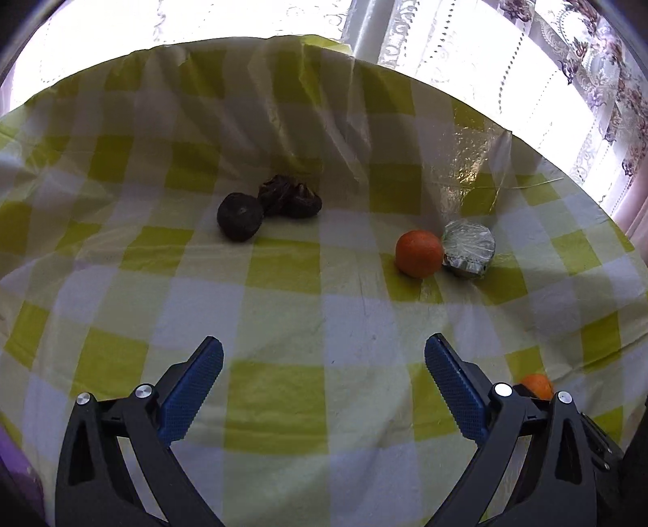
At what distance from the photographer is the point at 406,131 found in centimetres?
22.6

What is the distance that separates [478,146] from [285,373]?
32.0 centimetres

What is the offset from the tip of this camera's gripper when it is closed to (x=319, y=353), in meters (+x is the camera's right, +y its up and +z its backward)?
(-0.004, -0.019, -0.022)

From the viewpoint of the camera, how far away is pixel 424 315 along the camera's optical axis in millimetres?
193

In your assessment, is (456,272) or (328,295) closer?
(328,295)

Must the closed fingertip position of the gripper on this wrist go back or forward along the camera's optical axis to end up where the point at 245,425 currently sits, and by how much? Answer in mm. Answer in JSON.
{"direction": "back", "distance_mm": 19}

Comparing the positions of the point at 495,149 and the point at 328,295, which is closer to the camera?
the point at 328,295

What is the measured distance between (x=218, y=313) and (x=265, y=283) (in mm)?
42

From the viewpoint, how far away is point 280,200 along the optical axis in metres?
0.218

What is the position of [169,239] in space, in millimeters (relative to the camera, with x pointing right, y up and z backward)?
(-136, 26, -186)

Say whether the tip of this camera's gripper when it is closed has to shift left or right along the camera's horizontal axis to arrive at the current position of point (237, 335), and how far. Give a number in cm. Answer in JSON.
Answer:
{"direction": "left", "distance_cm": 5.5}

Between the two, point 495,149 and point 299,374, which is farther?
point 495,149

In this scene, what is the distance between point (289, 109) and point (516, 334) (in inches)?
12.51

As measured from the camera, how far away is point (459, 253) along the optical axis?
0.218m

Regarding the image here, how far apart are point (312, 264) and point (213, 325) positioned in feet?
0.303

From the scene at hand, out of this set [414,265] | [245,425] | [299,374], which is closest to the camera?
[245,425]

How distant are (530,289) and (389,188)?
0.192 m

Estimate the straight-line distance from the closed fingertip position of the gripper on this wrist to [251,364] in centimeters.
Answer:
5.0

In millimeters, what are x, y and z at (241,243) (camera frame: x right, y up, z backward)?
(-71, 22, -202)

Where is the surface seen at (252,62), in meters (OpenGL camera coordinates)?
(-0.069, 0.195, -0.167)

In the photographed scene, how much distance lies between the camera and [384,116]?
0.221 meters

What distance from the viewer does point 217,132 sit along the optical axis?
0.687ft

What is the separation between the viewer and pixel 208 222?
21.0cm

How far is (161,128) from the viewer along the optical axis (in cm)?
18.9

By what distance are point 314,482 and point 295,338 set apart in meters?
0.092

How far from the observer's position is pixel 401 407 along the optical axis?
137mm

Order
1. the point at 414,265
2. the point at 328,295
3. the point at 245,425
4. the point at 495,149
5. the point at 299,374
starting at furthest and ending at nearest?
the point at 495,149 → the point at 414,265 → the point at 328,295 → the point at 299,374 → the point at 245,425
